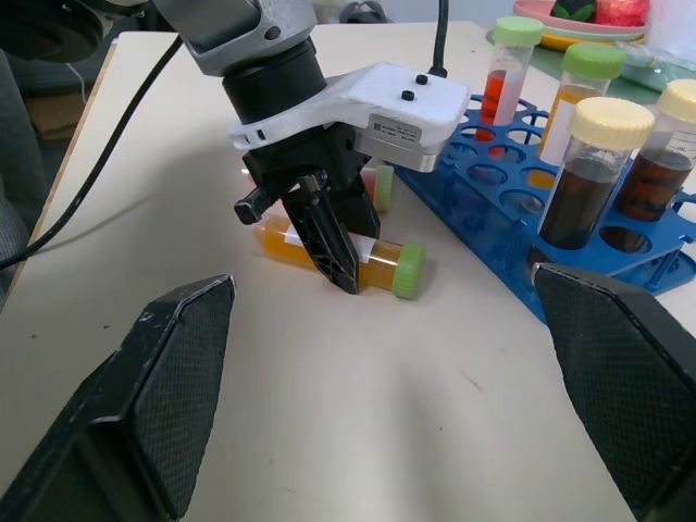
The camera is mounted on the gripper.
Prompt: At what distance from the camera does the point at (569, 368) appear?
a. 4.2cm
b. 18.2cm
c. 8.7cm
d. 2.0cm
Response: c

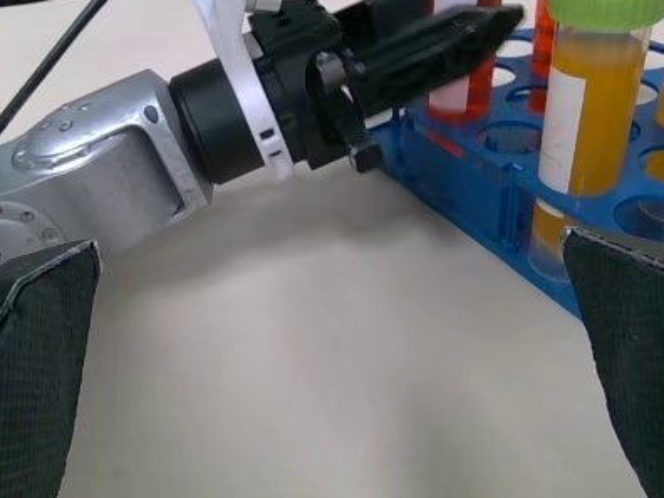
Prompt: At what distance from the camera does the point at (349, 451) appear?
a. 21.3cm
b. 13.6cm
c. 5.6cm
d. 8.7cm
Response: a

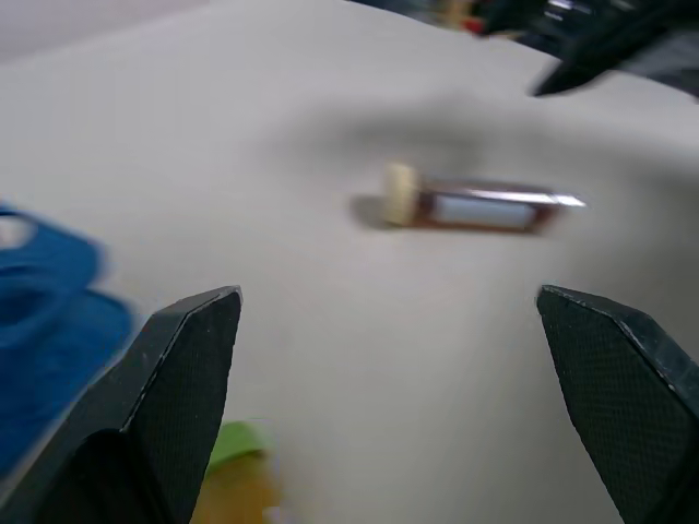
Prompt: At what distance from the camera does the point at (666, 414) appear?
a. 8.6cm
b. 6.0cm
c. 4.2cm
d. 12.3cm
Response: b

